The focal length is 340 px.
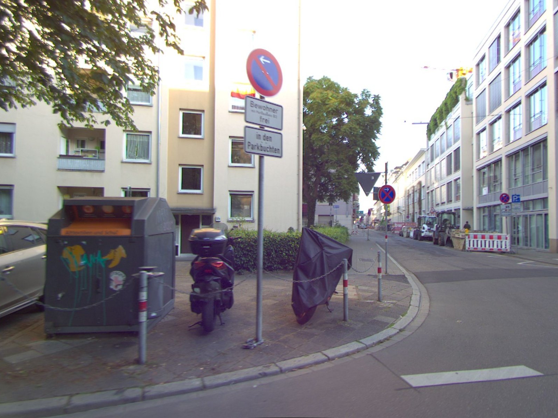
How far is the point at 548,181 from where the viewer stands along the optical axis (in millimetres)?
18661

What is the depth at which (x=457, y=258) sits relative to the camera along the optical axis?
14.2 meters

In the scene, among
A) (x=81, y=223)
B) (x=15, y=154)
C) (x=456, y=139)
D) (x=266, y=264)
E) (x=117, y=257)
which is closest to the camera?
(x=117, y=257)

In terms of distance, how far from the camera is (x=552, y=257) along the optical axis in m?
14.7

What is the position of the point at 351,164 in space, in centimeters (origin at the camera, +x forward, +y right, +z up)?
(2904, 617, 362)

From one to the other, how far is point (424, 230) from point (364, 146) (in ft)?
40.9

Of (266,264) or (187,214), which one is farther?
(187,214)

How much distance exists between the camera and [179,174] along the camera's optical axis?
18.1 m

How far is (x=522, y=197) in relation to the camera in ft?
72.6

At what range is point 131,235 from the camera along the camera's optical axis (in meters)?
4.46

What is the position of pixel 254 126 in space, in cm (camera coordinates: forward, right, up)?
(427, -30, 98)

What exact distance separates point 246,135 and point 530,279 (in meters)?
8.70

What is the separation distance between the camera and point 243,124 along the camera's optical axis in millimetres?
4109

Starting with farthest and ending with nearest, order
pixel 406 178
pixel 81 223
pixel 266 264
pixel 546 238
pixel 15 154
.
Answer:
pixel 406 178 → pixel 546 238 → pixel 15 154 → pixel 266 264 → pixel 81 223

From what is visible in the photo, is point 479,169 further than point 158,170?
Yes

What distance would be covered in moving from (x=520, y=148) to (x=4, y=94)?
26619 mm

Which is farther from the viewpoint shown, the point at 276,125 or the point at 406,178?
the point at 406,178

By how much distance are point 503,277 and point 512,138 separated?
1850 cm

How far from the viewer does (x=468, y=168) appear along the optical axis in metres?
34.8

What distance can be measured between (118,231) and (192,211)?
13.7 m

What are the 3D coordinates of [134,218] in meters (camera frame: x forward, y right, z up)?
(4.51, -1.86, -0.12)

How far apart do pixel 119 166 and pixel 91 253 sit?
552 inches

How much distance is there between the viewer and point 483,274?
9680 millimetres
